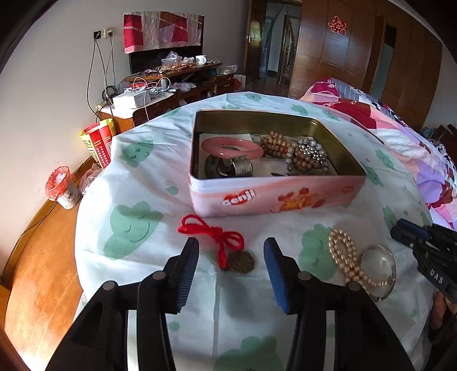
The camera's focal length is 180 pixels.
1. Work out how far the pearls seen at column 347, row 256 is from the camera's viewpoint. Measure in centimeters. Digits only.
13.6
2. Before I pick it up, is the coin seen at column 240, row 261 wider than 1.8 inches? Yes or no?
No
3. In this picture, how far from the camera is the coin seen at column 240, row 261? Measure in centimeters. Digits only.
13.6
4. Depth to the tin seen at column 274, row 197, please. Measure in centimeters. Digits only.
15.5
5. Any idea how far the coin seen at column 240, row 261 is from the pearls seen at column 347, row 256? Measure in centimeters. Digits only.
10.5
